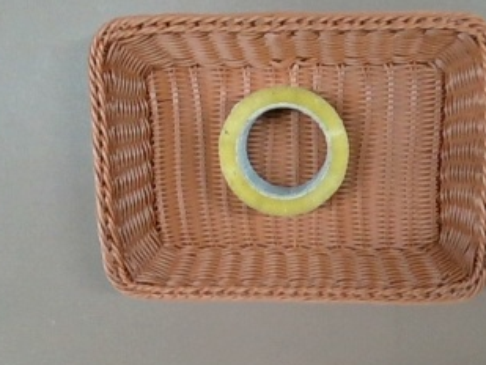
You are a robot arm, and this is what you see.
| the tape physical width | 11.2 centimeters |
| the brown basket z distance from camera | 56.0 centimeters |
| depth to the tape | 53.8 centimeters |
